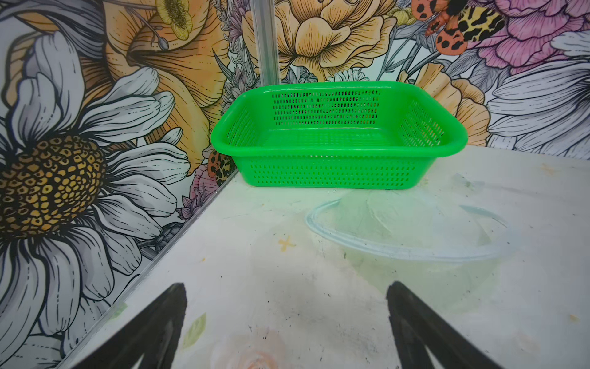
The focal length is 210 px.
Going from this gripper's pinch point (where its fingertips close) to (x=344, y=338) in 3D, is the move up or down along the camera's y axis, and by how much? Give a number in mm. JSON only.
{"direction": "down", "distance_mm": 97}

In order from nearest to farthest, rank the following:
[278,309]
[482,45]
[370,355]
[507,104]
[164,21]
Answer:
[370,355] → [278,309] → [164,21] → [482,45] → [507,104]

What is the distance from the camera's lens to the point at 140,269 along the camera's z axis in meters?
0.319

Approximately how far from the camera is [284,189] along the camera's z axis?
0.369 m

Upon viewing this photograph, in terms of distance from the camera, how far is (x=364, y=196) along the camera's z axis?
13.42 inches

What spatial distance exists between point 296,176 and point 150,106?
0.231 m

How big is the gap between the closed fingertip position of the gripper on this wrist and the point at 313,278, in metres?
0.169

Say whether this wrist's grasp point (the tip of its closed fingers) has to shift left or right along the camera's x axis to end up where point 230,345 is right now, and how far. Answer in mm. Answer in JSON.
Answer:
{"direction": "left", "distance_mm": 56}

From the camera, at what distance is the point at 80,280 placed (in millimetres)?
248

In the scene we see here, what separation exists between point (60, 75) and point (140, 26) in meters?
0.107

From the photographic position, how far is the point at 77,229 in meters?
0.237

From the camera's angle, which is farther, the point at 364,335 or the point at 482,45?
the point at 482,45

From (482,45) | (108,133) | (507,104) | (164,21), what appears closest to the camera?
(108,133)

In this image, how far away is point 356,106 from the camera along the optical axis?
0.475 meters

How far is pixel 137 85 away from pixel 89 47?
54 millimetres

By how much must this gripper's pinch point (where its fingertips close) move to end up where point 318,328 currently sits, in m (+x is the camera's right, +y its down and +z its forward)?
(0.032, 0.092, 0.116)

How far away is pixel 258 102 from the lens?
0.486 meters

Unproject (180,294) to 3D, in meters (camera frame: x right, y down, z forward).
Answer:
(-0.047, 0.048, 0.092)

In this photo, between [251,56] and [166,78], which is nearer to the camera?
[166,78]

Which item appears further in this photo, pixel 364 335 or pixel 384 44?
pixel 384 44

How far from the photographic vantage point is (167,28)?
28.9 cm

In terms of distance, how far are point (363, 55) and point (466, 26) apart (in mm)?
172

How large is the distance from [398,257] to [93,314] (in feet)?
1.304

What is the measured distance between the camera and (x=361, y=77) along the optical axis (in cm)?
47.7

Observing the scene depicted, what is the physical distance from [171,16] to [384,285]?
1.408ft

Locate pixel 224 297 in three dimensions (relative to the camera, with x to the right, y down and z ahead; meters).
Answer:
(-0.073, 0.129, 0.239)

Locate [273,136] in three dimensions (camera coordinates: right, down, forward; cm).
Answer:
(-3.7, -9.6, 51.3)
